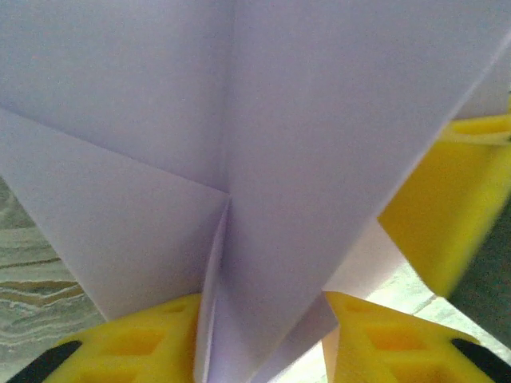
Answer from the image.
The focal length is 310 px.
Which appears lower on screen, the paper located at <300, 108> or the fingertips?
the fingertips
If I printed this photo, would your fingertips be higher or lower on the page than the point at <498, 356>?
higher
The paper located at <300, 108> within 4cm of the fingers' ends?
no
